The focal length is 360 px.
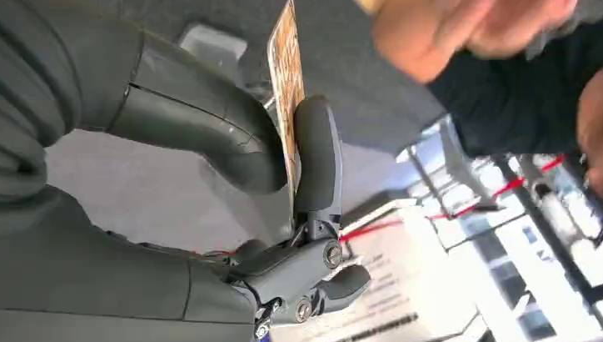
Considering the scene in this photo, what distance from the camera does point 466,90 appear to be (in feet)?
2.189

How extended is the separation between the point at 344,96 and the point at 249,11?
104.7 centimetres

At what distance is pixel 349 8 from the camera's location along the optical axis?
166.1 centimetres

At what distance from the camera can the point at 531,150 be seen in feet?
2.421

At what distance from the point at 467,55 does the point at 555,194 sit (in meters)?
1.211

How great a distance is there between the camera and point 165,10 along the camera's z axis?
1.294 meters

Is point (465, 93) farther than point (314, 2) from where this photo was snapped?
No

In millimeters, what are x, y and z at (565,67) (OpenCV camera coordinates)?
(503, -196, 694)

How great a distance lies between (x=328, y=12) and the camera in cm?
163.7

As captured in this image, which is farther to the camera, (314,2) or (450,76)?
(314,2)

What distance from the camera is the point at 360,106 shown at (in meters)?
2.587

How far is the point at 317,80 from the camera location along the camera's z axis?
2.076 metres

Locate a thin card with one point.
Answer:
(286,80)

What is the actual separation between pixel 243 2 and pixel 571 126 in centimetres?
116.7

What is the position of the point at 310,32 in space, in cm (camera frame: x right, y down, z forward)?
(4.0, -64.5, 169.7)

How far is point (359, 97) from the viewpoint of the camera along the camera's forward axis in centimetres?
244.6

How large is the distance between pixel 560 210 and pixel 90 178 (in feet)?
8.162
